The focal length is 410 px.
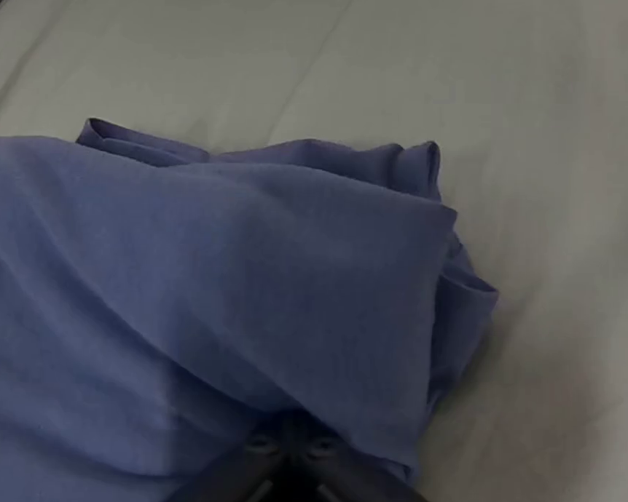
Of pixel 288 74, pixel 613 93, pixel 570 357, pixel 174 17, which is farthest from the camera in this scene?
pixel 174 17

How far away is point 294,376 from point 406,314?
3.1 cm

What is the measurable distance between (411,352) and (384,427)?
1.9cm

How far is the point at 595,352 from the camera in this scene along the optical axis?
0.091 m

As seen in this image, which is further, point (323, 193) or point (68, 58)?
point (68, 58)

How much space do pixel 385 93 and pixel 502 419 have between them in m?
0.117

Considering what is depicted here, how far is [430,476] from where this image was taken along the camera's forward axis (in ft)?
0.305

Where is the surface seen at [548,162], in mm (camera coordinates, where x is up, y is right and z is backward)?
(28, 74, -116)

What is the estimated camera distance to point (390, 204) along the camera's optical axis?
10.4cm

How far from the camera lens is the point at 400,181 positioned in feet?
0.411

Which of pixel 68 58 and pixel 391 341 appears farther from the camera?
pixel 68 58

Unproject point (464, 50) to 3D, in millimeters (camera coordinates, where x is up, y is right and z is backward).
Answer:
(79, 60, -145)

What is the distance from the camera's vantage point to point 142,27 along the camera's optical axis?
9.53 inches

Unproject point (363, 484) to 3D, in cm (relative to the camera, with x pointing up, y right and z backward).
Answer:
(-4.5, 1.0, -7.2)

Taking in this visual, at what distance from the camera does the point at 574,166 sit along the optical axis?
0.113m

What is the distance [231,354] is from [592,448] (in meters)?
0.096

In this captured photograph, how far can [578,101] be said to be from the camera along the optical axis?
0.121 meters

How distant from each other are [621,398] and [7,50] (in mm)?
626

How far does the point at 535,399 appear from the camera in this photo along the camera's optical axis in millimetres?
92

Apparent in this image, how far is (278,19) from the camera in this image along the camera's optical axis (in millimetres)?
190

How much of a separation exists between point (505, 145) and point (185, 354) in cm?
11.6

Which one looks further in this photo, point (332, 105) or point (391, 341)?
point (332, 105)

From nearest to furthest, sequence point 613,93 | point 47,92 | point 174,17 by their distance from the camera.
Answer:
point 613,93, point 174,17, point 47,92
